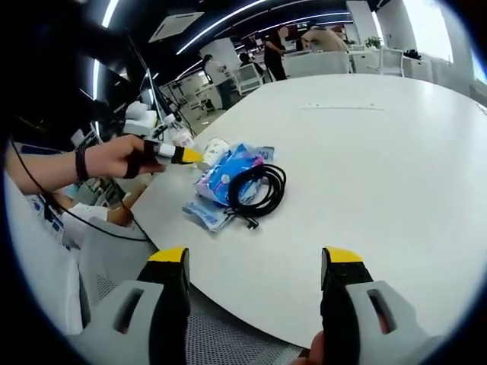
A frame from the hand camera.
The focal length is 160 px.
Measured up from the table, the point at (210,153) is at 2.2 in.
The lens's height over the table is 8.3 in.
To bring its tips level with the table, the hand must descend 3.5 in.
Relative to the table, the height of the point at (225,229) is 0.0 in.
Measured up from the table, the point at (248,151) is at 1.5 in.
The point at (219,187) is 1.4 in above the table.
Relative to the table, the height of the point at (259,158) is 0.8 in.
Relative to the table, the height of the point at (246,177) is 0.8 in.
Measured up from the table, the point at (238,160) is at 1.4 in.
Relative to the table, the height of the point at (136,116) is 9.0 in.
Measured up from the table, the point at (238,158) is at 1.5 in.
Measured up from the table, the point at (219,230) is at 0.0 in.
